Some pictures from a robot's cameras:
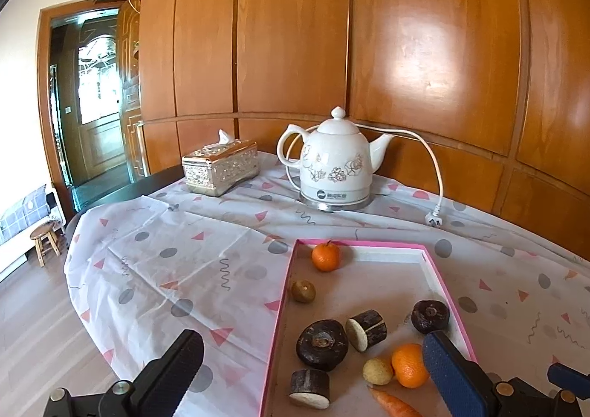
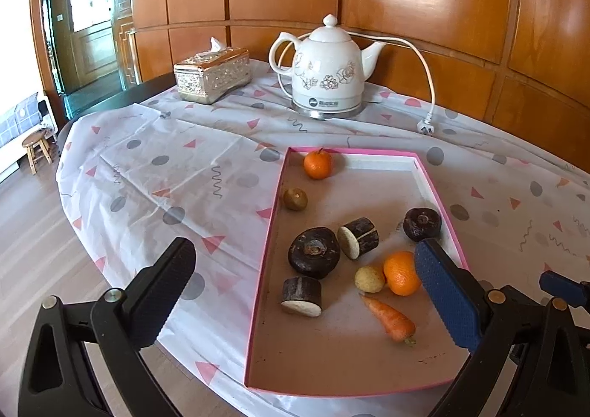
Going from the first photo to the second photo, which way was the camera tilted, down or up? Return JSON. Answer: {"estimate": "down"}
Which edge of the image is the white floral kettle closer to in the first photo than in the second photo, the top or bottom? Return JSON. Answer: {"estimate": "bottom"}
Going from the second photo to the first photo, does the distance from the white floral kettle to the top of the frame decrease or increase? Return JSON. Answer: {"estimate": "increase"}
